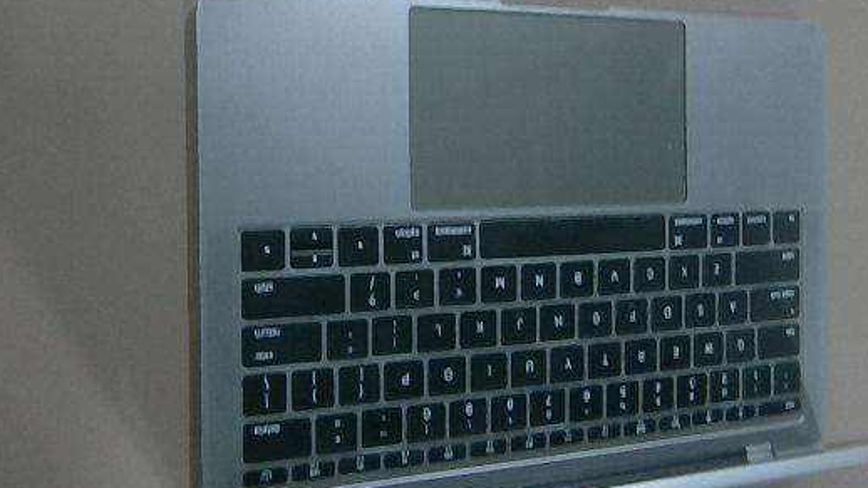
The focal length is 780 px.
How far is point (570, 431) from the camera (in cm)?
34.9
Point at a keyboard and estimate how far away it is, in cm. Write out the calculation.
Position in the image: (413, 347)
Edges: (515, 219), (525, 465)
Apparent size = √((525 - 515)² + (465 - 219)²) = 246 px
Actual size ≈ 10.9 cm
Distance from the camera = focal length · actual size / apparent size = 780 · 10.9 / 246 = 34.6 cm
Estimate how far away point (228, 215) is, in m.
0.30
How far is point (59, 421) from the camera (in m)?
0.29
